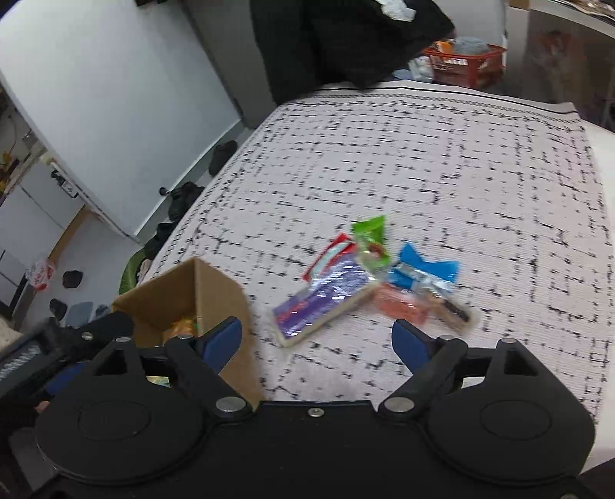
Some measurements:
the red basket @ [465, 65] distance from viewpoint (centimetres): 41.7
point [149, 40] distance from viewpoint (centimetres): 91.5
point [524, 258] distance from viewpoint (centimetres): 24.3
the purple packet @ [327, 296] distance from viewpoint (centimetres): 27.7
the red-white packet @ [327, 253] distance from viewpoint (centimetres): 31.7
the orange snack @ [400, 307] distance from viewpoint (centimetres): 25.7
